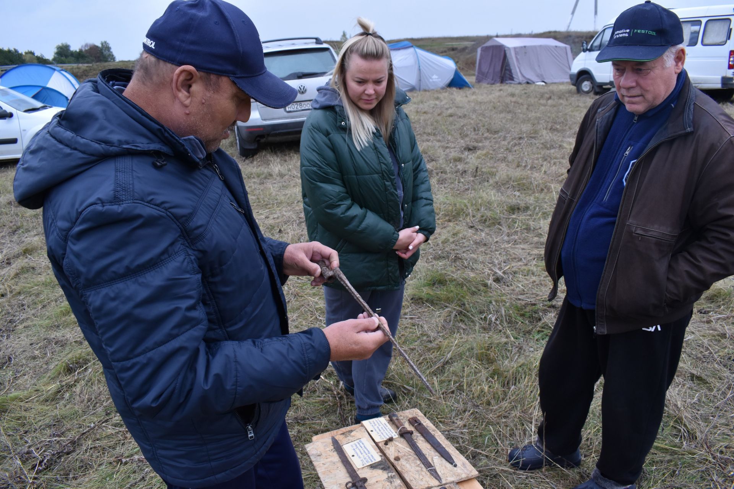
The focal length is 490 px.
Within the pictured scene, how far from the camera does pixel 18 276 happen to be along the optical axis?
4.68 m

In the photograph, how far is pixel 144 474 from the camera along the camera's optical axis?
2.42m

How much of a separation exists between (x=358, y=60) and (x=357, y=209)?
663 millimetres

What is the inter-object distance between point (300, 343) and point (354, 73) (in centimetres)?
142

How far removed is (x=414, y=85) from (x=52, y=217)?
59.2 ft

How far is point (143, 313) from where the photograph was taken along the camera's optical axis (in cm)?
99

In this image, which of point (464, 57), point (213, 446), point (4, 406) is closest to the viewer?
point (213, 446)

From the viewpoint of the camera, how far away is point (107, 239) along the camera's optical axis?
38.6 inches

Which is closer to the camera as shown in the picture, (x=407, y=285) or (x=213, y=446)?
(x=213, y=446)

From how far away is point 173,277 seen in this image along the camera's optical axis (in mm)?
1026

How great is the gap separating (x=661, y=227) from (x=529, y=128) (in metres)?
7.79

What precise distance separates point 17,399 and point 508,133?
7.90 metres

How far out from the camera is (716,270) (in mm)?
1660

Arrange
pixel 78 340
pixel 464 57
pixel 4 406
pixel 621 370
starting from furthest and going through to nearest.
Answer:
pixel 464 57 → pixel 78 340 → pixel 4 406 → pixel 621 370

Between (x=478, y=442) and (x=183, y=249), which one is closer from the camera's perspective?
(x=183, y=249)

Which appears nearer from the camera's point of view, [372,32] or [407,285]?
[372,32]

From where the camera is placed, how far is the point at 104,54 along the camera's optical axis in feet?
108

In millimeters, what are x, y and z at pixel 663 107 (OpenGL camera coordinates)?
(1052, 487, -1727)

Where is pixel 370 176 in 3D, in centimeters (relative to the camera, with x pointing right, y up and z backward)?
(2, 32, -226)

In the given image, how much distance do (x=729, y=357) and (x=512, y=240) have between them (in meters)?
2.00

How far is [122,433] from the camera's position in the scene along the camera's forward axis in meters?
2.69

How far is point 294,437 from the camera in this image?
2.68 meters

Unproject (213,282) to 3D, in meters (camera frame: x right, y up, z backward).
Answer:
(-0.37, -0.09, -1.18)
